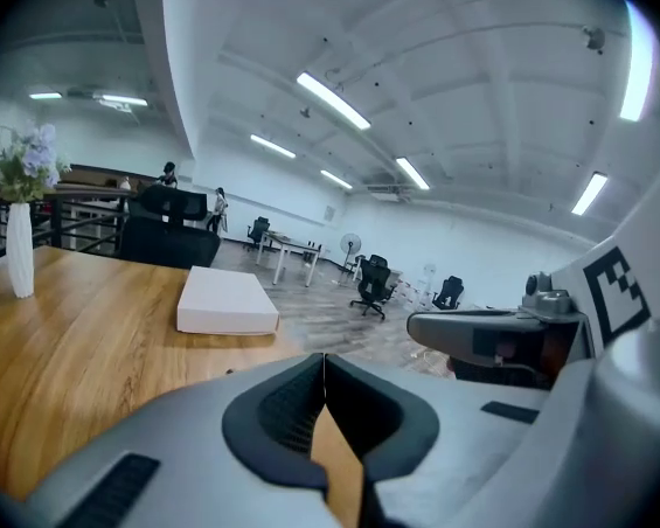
please estimate depth for the point at x=444, y=125
Report lengths in centimeters. -> That's 250 cm.
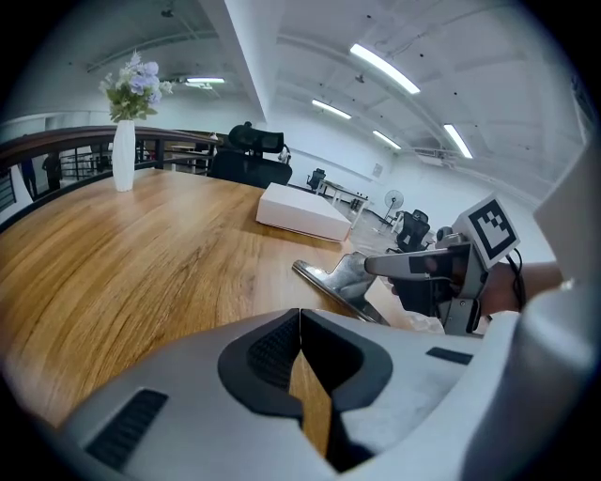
please estimate depth for the point at x=226, y=245
Report lengths in centimeters. -> That's 23 cm.
